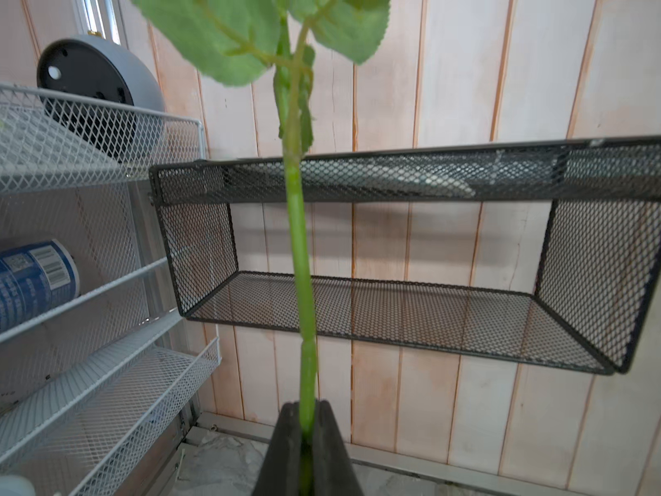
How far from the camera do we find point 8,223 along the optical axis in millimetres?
216

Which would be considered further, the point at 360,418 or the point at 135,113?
the point at 360,418

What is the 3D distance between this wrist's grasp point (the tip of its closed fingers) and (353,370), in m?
0.333

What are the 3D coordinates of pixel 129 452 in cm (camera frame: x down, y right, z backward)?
(18.2, -19.0, -24.2)

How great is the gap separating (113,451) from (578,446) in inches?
20.37

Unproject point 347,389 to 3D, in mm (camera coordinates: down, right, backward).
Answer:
(197, 24, -413)

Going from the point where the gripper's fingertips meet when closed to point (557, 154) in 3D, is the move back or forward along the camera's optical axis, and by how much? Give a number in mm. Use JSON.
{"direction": "forward", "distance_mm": 77}

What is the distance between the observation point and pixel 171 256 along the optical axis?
23.3 cm

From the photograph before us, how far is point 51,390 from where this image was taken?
24.5cm

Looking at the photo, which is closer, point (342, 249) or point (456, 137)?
point (456, 137)

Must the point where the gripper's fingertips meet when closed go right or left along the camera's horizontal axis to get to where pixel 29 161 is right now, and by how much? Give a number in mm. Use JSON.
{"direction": "left", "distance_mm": 172}

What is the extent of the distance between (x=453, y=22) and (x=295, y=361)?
1.394 ft

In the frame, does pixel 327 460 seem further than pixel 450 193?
No

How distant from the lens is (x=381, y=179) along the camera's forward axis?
8.47 inches

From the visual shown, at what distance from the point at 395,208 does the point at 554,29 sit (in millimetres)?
197

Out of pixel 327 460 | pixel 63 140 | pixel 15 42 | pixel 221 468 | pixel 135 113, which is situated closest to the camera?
pixel 327 460

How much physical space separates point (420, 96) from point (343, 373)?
1.130 feet

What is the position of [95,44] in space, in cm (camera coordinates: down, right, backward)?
(-14.5, -17.9, -19.8)

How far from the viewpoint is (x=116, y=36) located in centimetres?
31.5

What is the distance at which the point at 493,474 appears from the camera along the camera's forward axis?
38.4 cm

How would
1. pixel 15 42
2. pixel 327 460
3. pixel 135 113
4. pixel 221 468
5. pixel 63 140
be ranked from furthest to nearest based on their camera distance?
pixel 221 468
pixel 15 42
pixel 135 113
pixel 63 140
pixel 327 460

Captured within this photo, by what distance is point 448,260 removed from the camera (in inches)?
13.43

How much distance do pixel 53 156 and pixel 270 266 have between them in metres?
0.250

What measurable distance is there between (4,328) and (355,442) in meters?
0.436

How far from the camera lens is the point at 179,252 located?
0.801 ft

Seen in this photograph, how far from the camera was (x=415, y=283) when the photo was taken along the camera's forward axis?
1.095ft

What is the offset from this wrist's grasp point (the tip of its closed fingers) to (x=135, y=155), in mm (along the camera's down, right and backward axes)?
(-124, -152, -122)
